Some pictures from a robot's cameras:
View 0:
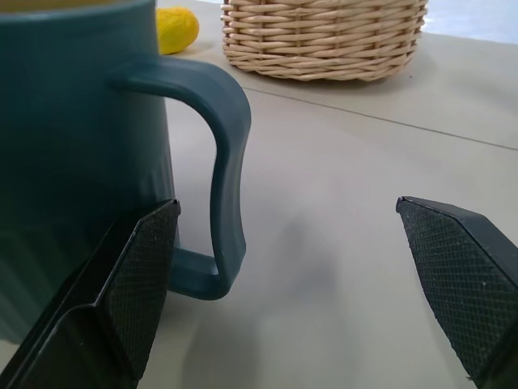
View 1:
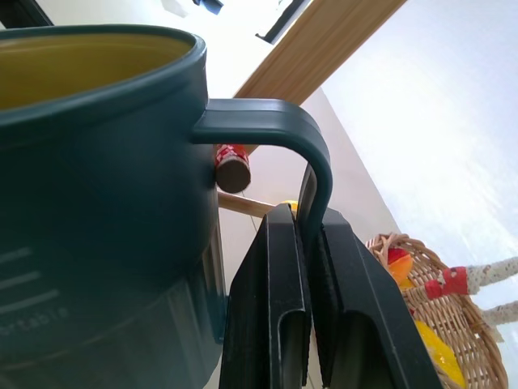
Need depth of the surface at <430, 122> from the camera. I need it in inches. Depth: 23.0 inches.
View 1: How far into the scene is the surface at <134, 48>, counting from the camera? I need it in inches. The surface at <134, 48> sits about 3.8 inches away.
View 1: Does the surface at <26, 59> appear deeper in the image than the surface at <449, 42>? no
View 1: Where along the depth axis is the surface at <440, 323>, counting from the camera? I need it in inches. Depth: 11.1 inches.
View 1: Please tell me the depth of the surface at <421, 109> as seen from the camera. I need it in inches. Somewhere near 23.7 inches.
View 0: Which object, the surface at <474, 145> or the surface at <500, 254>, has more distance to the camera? The surface at <474, 145> is the farther one.
